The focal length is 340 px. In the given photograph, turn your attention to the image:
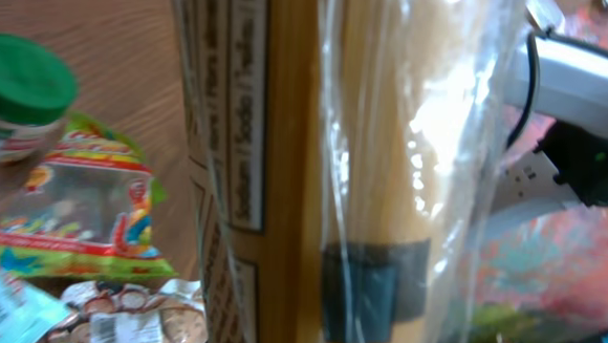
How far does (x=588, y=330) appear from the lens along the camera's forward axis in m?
1.250

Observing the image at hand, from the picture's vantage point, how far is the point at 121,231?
275 millimetres

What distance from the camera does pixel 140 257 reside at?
279 mm

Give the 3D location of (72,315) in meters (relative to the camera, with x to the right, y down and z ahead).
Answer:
(-0.172, 0.107, 0.256)

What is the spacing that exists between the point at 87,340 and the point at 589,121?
0.451m

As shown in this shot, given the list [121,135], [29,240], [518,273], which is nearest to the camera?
[29,240]

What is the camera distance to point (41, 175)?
0.279m

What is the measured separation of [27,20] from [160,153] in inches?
7.66

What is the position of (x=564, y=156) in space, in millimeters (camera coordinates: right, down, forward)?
(272, -15, 343)

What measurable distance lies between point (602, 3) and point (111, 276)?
105.3 centimetres

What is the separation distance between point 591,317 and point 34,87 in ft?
5.579

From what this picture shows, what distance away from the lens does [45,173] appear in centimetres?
28.1

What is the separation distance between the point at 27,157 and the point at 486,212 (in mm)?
472

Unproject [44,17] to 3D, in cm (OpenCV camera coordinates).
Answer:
(-29.7, -17.7, 39.8)

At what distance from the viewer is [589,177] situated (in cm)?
32.2

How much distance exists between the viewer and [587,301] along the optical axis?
1.183 m

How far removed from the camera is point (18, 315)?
0.214m

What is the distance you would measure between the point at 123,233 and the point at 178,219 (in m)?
0.124

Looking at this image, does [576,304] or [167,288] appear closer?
[167,288]

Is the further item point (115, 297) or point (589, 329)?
point (589, 329)

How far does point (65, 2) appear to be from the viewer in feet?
1.430

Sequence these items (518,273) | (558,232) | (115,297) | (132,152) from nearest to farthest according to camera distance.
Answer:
1. (115,297)
2. (132,152)
3. (558,232)
4. (518,273)

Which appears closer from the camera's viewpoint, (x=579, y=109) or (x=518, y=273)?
(x=579, y=109)
